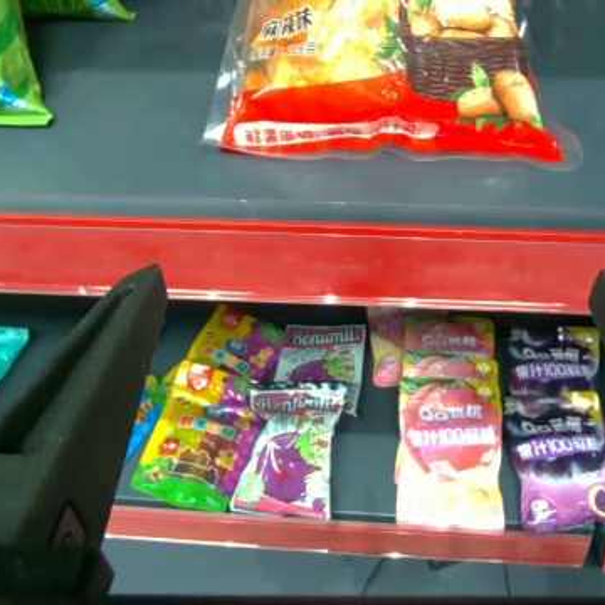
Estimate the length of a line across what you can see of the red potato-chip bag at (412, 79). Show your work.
Physical size ≈ 16.4 cm
Edge pixels: (221, 72), (533, 84)
Size in the image = √((533 - 221)² + (84 - 72)²) = 312 px
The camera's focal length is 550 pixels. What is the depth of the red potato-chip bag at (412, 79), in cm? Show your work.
Distance = focal length × physical size / size in the image = 550 × 16.4 / 312 = 28.9 cm
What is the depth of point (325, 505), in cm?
57.7
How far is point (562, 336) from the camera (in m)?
0.705
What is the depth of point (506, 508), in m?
0.586
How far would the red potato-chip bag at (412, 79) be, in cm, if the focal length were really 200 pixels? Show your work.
Distance = focal length × physical size / size in the image = 200 × 16.4 / 312 = 10.5 cm
